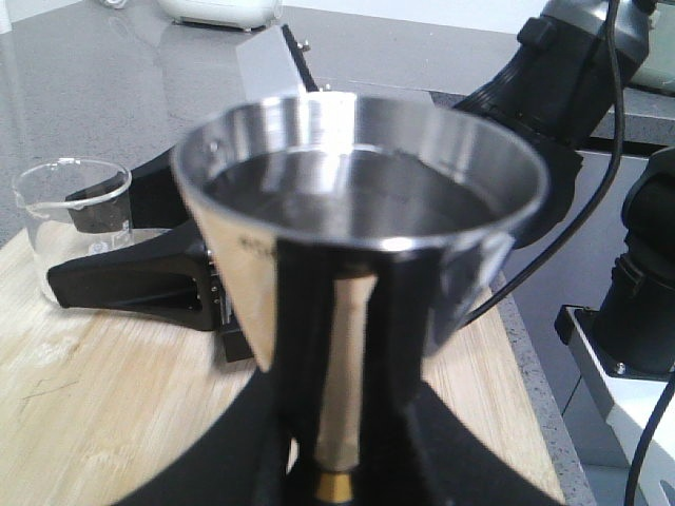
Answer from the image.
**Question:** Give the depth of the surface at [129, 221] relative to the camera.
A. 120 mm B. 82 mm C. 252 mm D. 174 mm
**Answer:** C. 252 mm

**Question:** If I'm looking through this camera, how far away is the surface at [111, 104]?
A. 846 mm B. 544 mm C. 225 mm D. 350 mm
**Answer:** B. 544 mm

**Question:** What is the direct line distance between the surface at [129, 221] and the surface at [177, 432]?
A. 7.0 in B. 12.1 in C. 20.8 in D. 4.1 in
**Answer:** D. 4.1 in

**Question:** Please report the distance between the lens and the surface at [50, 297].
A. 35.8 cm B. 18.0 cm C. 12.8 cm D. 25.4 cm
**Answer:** D. 25.4 cm

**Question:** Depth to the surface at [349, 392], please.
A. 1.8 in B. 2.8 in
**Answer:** B. 2.8 in

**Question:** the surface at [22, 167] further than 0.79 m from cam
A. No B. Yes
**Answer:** A. No

